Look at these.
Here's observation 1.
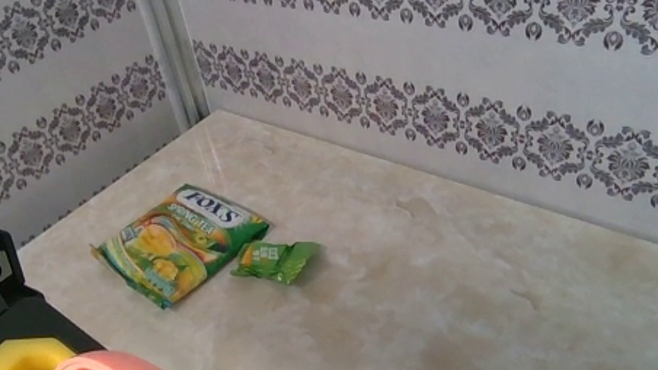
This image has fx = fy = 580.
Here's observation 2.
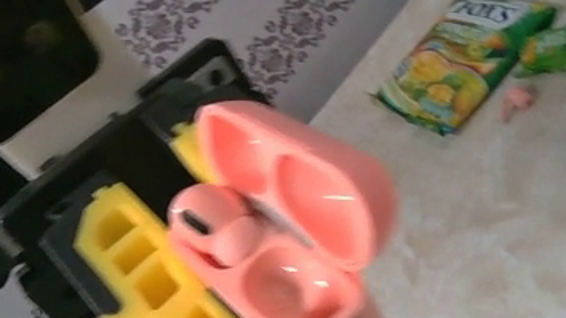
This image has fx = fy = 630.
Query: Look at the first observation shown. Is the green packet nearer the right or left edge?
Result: Left.
